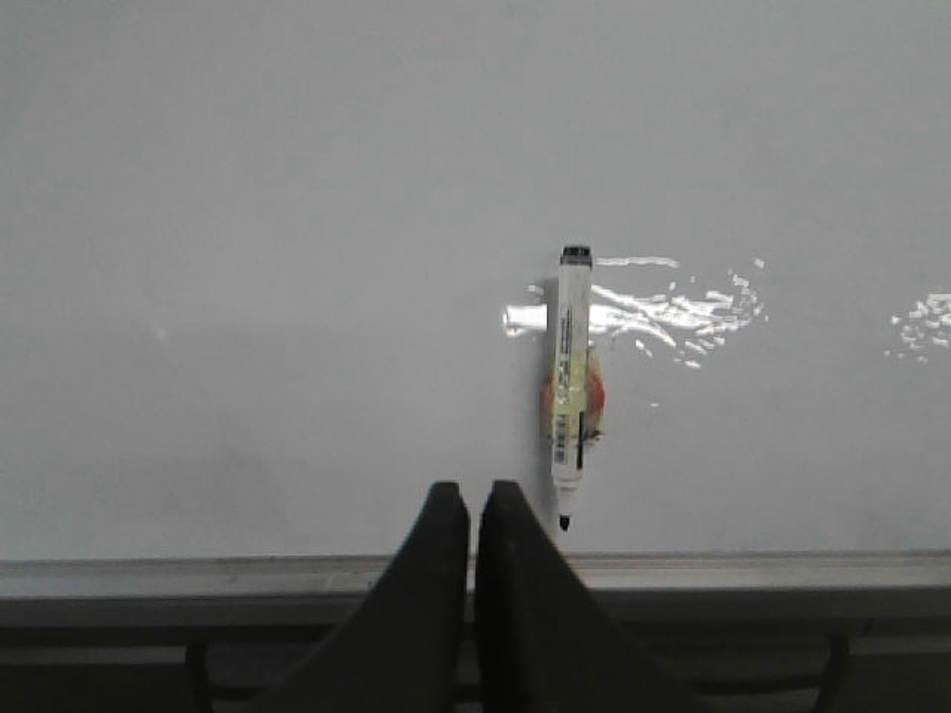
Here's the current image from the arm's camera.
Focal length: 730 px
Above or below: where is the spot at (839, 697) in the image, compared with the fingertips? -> The spot at (839, 697) appears below the fingertips in the image.
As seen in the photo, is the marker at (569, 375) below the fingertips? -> No.
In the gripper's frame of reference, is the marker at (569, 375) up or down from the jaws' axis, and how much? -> It's 69 mm down in the gripper's frame.
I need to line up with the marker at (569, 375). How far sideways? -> 47 mm right, roughly.
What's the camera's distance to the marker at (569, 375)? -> Around 341 mm.
